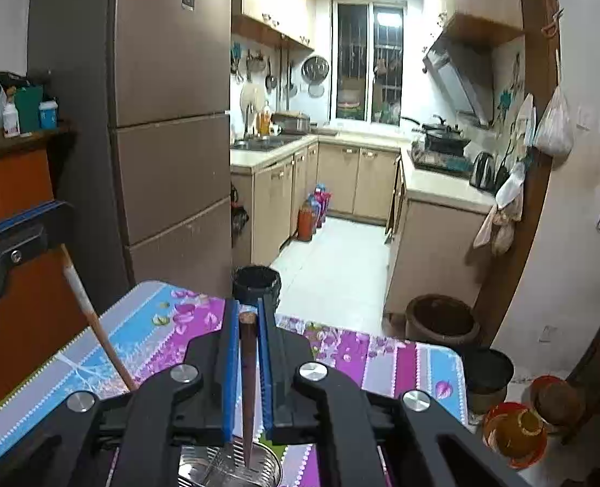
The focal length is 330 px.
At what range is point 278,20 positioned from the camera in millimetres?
1983

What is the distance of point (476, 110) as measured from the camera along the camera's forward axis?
68.52 inches

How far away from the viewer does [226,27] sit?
1.030m

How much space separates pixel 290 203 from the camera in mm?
2450

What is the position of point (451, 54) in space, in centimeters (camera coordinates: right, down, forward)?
(98.1, -112.8, 165.3)

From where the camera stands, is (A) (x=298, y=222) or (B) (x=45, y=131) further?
(A) (x=298, y=222)

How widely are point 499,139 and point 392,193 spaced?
4.661ft

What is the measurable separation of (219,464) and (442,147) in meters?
2.075

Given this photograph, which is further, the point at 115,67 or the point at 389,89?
the point at 389,89

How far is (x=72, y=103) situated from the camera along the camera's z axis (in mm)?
764

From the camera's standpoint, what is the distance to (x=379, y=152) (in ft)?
9.417

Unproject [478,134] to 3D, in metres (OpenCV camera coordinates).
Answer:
(1.250, -0.712, 1.949)

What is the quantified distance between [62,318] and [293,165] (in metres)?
1.847

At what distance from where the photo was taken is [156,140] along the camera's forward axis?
87.1cm

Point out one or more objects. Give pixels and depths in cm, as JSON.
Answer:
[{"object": "fridge", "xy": [161, 104], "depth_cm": 84.8}]

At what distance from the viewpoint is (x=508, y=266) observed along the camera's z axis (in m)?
1.295

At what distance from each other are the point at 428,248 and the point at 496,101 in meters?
1.048
